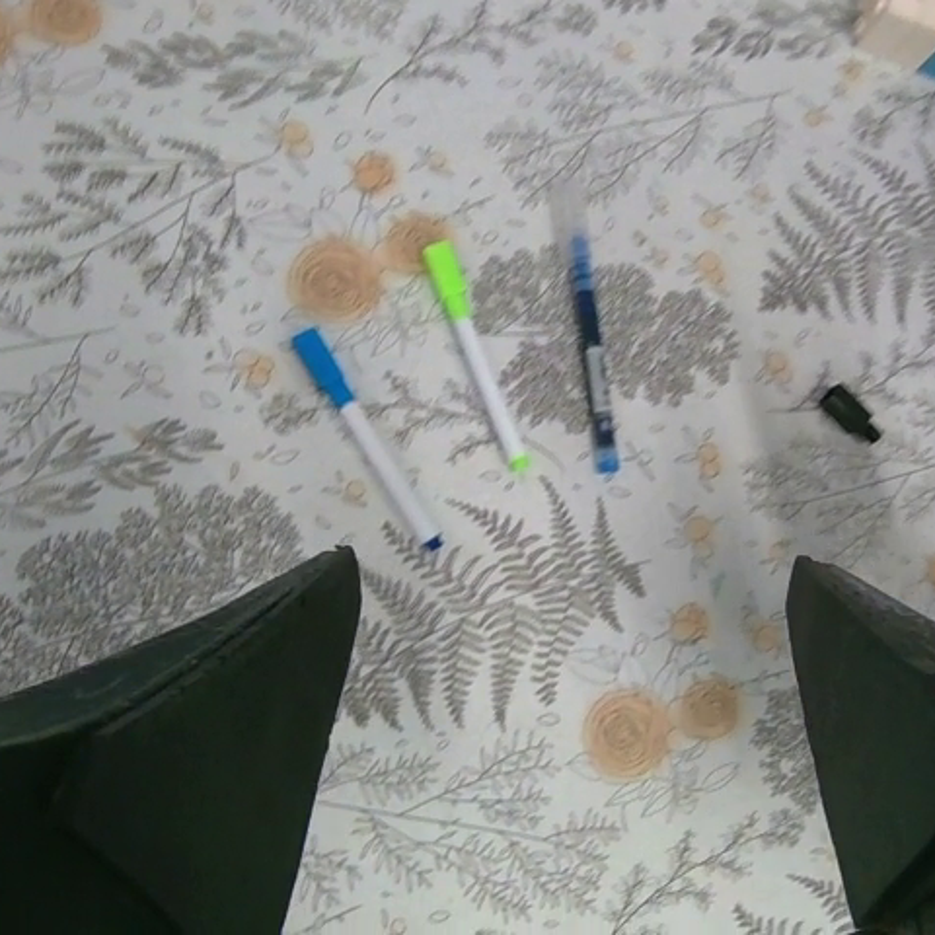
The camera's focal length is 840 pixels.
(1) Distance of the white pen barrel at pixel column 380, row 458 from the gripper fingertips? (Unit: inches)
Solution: 8.7 in
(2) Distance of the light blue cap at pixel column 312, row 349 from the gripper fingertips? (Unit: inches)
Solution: 9.5 in
